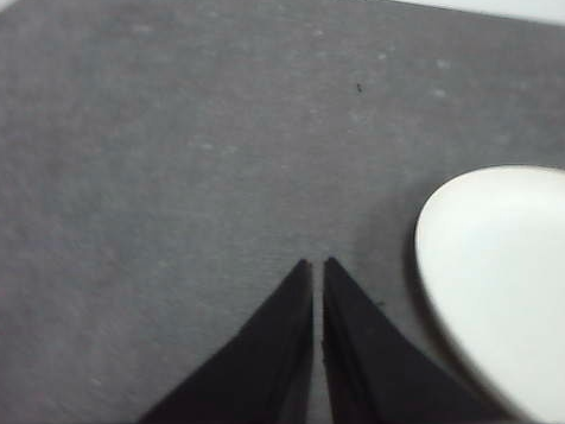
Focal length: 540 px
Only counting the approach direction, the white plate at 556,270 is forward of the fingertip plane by 0.164 m.
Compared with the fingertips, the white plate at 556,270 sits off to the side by 0.136 m to the right.
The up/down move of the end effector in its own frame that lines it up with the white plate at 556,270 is 0.107 m down.
